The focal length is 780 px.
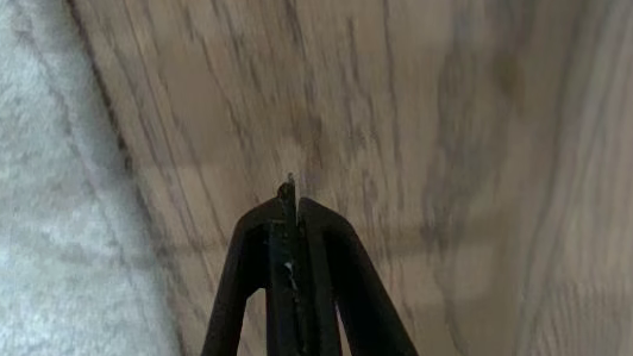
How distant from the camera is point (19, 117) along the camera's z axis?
7.93 inches

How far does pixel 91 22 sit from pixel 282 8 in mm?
49

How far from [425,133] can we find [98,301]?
0.125m

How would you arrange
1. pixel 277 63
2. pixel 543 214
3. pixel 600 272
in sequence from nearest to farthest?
pixel 277 63 → pixel 543 214 → pixel 600 272

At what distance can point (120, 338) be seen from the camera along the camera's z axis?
283mm

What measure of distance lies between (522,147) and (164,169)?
4.64 inches

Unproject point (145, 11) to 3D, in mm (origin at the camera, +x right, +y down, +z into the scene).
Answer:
(-43, -41, 195)

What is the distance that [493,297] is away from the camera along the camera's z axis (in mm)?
327

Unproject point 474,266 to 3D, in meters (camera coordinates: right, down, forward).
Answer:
(0.061, 0.035, 0.309)

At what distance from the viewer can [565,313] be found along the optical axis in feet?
1.148

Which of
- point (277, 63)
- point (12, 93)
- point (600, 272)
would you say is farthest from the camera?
point (600, 272)

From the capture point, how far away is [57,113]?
20.6 centimetres

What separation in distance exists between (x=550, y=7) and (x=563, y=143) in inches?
2.30

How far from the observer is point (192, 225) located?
0.253m

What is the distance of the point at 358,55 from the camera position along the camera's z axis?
0.221 metres

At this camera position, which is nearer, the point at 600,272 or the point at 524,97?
the point at 524,97

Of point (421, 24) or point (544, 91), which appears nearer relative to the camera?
point (421, 24)

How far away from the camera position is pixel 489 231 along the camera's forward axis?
0.971ft

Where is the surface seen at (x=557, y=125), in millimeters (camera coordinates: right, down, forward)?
(76, -16, 262)

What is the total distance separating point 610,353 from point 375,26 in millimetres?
247

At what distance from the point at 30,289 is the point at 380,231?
123mm

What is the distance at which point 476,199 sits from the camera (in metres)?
0.280

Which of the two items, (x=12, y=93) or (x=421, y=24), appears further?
(x=421, y=24)
